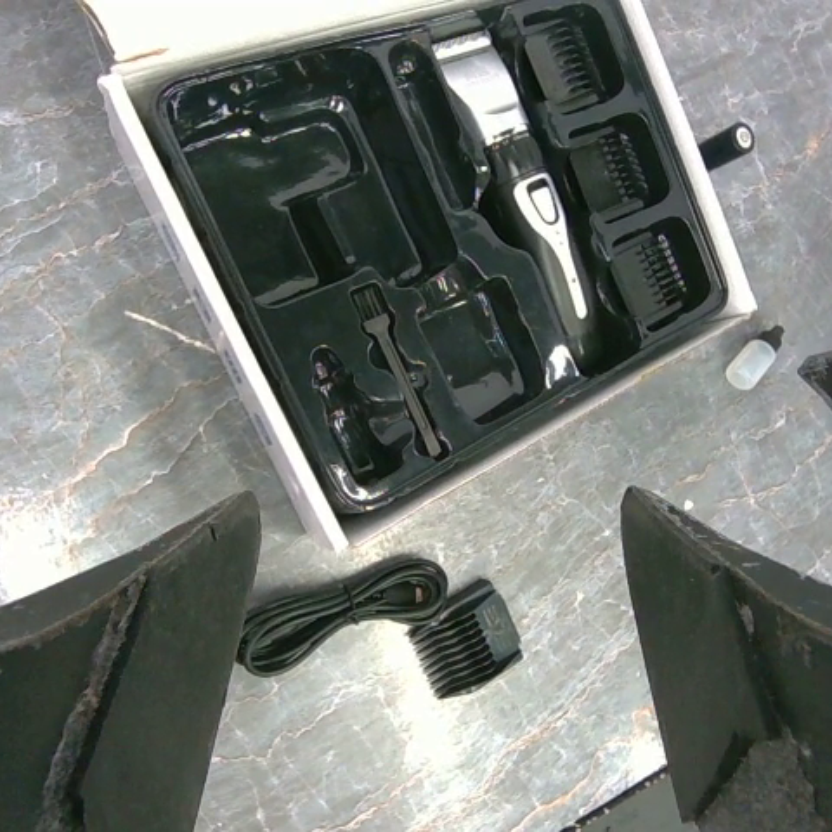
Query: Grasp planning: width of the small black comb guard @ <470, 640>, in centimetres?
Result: 5.4 centimetres
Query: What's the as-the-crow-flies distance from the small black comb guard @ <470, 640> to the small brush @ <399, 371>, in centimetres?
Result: 15.1 centimetres
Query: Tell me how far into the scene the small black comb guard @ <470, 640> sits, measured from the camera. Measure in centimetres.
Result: 35.6 centimetres
